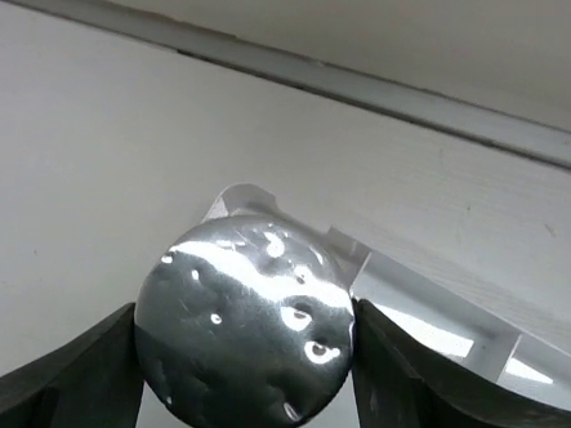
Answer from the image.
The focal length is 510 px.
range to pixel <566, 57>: 259 millimeters.
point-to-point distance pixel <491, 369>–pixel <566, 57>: 161 millimeters.
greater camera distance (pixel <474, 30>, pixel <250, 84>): Pixel <250, 84>.
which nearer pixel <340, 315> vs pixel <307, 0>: Pixel <340, 315>.
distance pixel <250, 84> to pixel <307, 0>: 60 millimeters.
